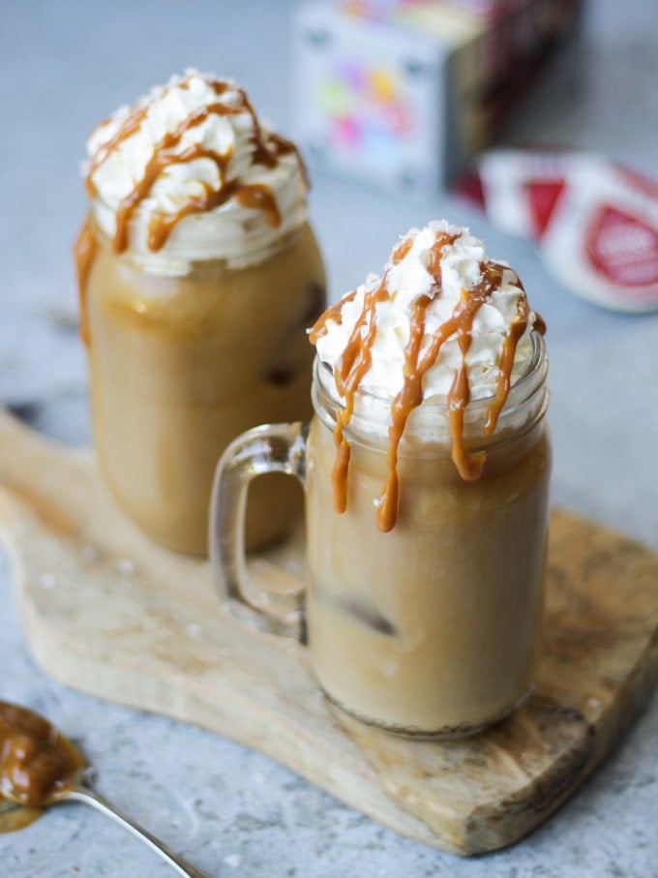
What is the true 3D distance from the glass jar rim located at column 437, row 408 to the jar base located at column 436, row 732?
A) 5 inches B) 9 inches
A

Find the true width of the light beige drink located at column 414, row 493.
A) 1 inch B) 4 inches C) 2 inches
B

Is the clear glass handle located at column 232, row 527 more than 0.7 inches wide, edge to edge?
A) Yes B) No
A

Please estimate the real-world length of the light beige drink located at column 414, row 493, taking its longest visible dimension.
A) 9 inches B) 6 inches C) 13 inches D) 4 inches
B

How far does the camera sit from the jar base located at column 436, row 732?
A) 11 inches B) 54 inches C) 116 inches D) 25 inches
D

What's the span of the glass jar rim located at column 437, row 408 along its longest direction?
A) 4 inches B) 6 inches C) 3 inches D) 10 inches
C

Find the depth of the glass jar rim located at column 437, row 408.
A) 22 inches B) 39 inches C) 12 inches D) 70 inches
A

